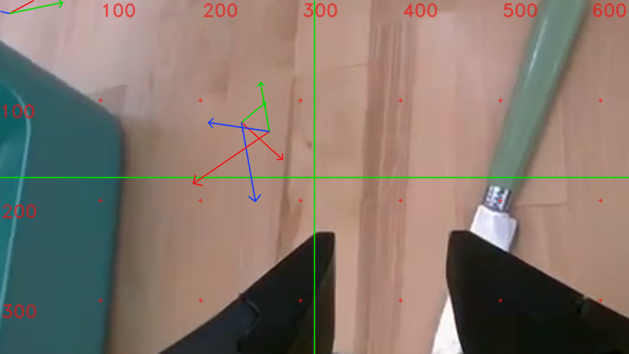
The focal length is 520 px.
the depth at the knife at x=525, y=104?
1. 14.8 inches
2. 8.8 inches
2. 8.8 inches
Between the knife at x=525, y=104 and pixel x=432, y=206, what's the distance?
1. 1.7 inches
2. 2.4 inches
2. 2.4 inches
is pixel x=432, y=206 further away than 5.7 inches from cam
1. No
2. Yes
2. Yes
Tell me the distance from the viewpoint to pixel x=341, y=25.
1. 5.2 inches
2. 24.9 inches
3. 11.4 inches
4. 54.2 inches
3. 11.4 inches
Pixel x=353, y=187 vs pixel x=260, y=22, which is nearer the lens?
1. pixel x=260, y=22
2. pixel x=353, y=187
2. pixel x=353, y=187
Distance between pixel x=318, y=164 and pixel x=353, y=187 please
1.0 inches
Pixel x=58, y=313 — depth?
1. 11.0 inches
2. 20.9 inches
1. 11.0 inches
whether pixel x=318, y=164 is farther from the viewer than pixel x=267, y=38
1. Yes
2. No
2. No
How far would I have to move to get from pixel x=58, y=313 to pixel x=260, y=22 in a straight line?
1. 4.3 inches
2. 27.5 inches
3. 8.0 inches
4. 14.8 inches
3. 8.0 inches
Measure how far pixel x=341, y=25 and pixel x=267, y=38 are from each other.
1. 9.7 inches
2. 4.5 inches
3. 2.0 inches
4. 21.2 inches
3. 2.0 inches
